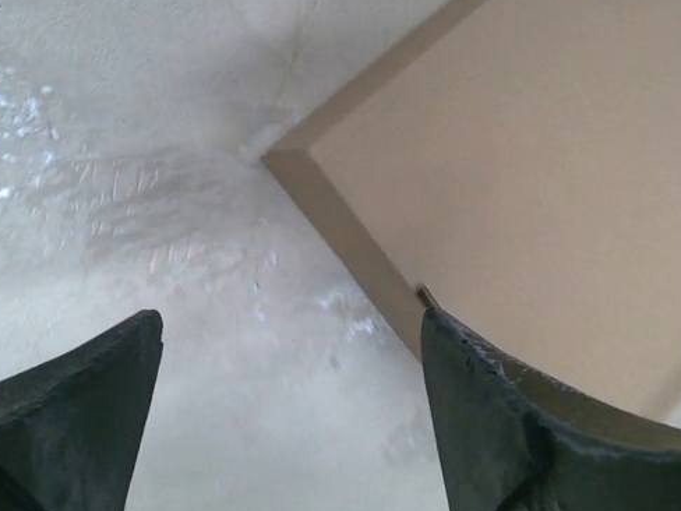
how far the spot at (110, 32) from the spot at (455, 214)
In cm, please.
I get 14.3cm.
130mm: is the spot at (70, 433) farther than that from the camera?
No.
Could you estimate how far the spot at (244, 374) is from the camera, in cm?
It's roughly 23.5cm from the lens.
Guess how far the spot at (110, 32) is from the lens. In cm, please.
It's about 19.4cm away.
